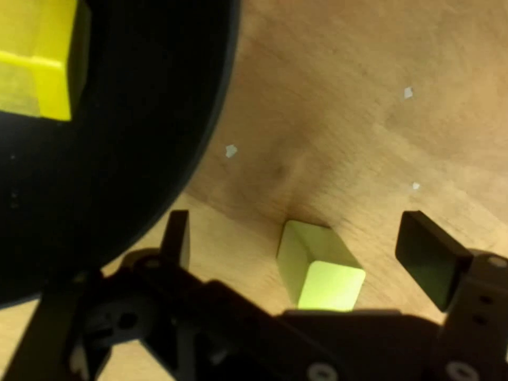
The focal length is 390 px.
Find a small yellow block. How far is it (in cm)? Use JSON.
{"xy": [319, 268], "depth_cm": 16.7}
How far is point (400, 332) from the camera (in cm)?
9.0
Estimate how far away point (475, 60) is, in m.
0.166
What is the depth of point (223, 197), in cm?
18.2
